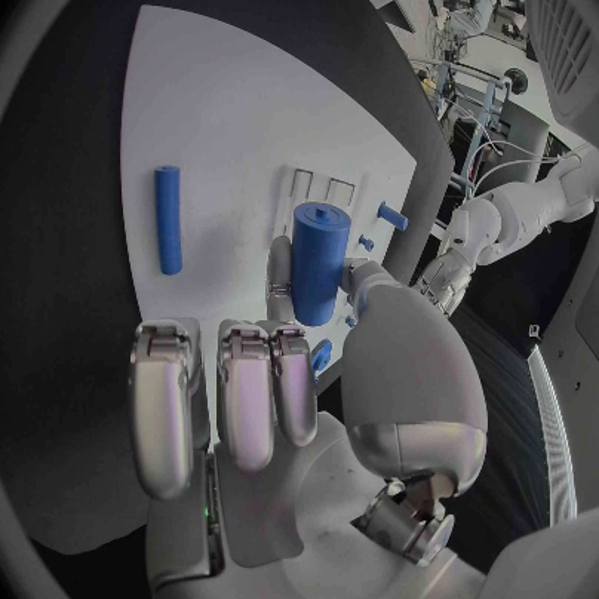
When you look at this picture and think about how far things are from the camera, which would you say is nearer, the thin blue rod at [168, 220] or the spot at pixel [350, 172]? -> the thin blue rod at [168, 220]
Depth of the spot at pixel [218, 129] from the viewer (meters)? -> 0.100 meters
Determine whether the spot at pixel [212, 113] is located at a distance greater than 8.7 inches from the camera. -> no
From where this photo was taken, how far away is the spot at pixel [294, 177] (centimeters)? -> 13.9 centimeters
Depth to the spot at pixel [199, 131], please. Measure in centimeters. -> 9.3 centimeters
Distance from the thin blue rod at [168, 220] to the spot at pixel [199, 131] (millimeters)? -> 46 millimeters
